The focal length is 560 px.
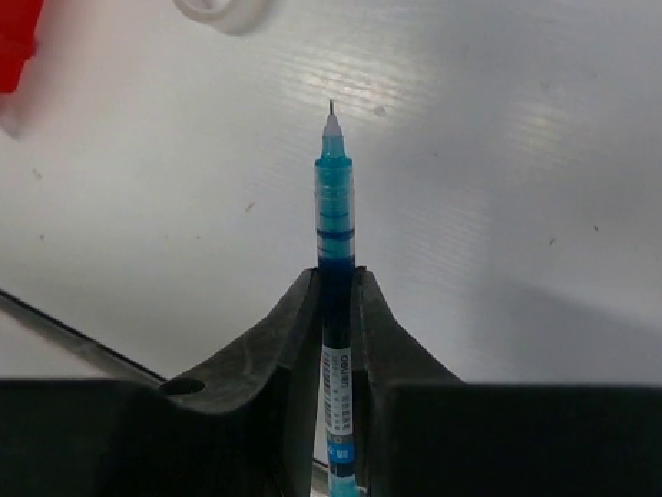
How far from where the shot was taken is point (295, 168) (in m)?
0.27

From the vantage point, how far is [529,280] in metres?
0.23

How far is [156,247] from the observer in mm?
317

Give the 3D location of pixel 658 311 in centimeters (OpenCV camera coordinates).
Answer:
(12.2, 2.4, 20.5)

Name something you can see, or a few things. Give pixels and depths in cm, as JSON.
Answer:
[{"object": "blue pen", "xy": [334, 195], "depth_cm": 13.2}]

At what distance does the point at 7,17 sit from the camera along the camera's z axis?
328mm

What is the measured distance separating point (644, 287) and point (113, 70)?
0.29m

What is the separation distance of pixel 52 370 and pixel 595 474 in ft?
1.25

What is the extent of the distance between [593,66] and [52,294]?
330 mm

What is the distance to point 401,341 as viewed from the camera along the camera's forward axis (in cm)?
9.5

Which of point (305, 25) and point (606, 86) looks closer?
point (606, 86)

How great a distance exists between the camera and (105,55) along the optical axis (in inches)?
12.73

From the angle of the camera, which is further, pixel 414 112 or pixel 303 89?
pixel 303 89

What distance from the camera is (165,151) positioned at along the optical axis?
0.31 m

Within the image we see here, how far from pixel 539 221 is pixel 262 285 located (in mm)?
138

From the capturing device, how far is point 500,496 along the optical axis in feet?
0.10

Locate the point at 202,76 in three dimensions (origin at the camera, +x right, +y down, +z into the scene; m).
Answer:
(-0.067, -0.090, 0.292)

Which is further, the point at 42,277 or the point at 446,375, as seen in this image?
the point at 42,277
